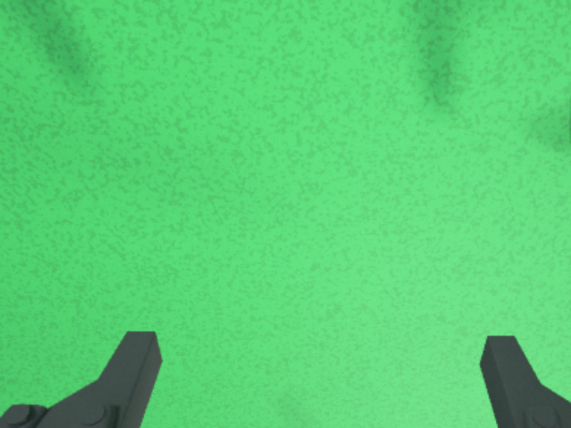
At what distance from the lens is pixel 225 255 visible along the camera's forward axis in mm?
170

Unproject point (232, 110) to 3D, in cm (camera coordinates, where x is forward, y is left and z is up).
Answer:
(13.9, 1.4, 2.8)

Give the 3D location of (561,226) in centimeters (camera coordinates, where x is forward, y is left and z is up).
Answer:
(15.0, -8.6, -0.4)

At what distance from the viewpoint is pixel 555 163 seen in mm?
138

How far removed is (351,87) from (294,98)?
0.61 inches

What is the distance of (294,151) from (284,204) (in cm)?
1.9

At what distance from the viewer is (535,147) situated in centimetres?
13.6

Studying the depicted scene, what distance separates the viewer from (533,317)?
0.17 meters

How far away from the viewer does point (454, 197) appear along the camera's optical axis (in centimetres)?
14.8

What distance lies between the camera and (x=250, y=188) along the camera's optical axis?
154 millimetres

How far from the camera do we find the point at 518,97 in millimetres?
128

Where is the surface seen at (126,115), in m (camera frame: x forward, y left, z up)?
(0.143, 0.043, 0.027)

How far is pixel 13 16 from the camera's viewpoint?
0.429 ft

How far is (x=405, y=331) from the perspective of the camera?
0.18 metres
